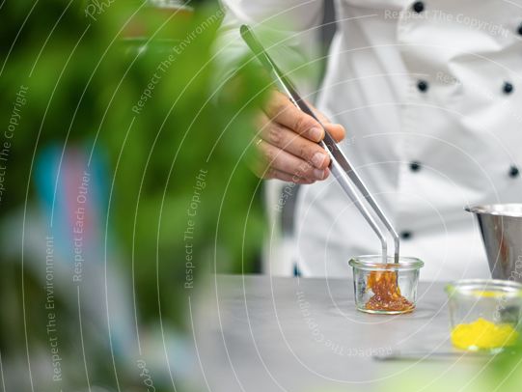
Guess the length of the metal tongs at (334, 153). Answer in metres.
I'd say 0.291 meters.
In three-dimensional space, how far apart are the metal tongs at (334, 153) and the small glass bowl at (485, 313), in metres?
It comes to 0.253 meters.
